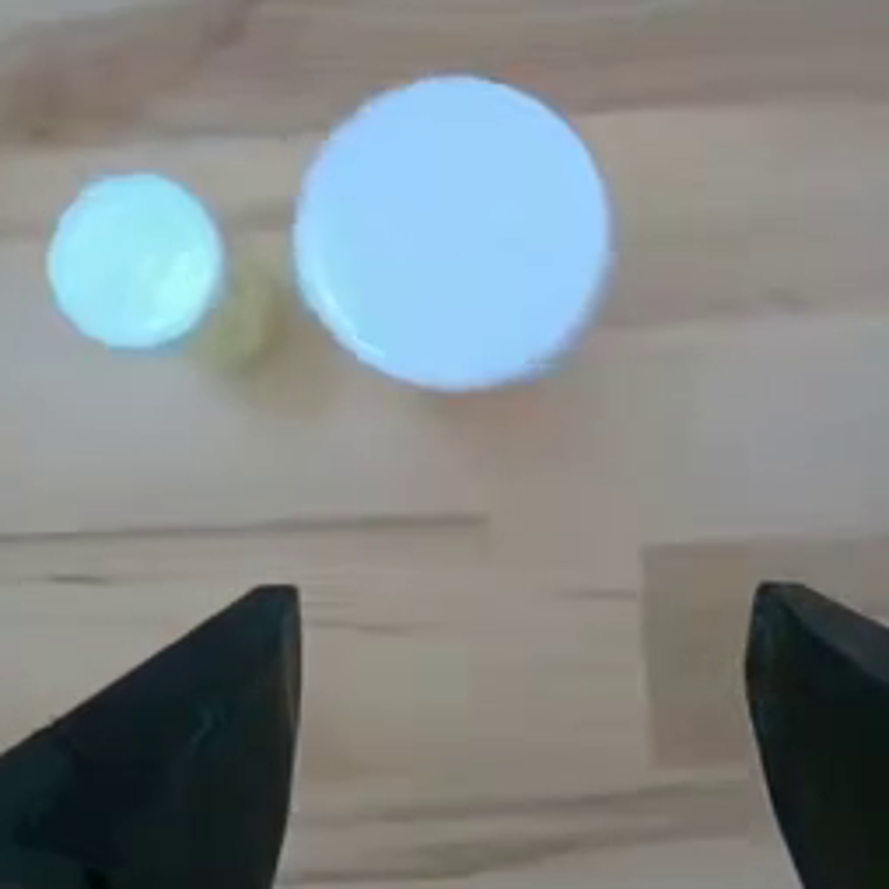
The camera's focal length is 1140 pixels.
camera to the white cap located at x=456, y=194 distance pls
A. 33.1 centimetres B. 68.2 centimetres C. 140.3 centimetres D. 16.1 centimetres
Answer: D.
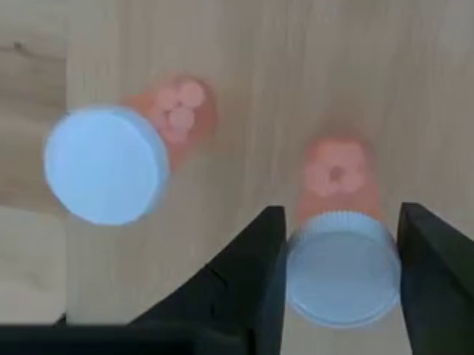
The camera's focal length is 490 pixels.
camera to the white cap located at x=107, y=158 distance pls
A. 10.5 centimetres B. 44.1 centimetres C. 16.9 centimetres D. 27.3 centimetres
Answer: A.
